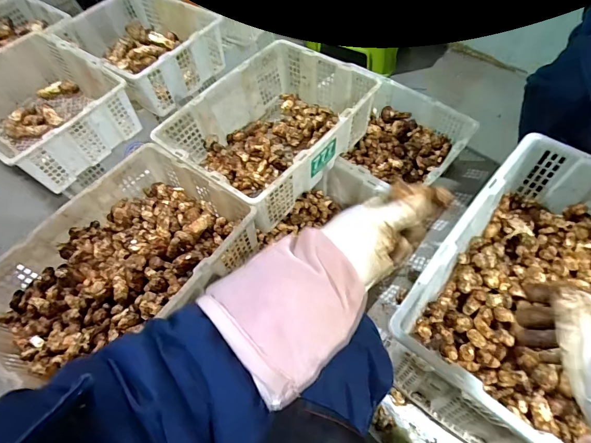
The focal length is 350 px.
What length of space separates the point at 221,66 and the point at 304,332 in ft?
3.738

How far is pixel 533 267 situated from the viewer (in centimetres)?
63.9

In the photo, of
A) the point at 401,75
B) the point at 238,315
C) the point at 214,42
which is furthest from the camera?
the point at 401,75

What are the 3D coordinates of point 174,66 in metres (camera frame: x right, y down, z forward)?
(-0.356, -0.457, 1.053)

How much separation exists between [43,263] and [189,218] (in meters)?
0.303

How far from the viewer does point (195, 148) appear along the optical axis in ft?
3.151

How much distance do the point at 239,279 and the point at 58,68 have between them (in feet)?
4.320

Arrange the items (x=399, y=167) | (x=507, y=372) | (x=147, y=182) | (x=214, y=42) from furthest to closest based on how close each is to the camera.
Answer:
(x=214, y=42) > (x=399, y=167) > (x=147, y=182) > (x=507, y=372)

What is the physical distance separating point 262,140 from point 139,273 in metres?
0.462

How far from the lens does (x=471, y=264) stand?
645 mm

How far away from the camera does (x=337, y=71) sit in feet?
3.100

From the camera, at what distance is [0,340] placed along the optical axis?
66.6 cm

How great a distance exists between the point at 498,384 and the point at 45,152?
3.587 feet

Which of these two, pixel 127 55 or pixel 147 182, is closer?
pixel 147 182

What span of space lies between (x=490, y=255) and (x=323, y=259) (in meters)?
0.472

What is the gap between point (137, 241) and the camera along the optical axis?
2.494 feet

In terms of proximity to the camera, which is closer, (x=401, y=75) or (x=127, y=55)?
(x=127, y=55)

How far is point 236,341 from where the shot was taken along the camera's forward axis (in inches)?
11.21

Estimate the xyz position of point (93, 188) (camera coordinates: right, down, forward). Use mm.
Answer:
(-431, -71, 768)

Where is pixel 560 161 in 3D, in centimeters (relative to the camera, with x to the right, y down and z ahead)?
(48.8, -11.2, 64.1)

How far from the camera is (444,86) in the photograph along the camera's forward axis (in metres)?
1.330

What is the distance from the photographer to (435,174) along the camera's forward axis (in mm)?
905

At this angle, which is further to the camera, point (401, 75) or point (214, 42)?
point (401, 75)
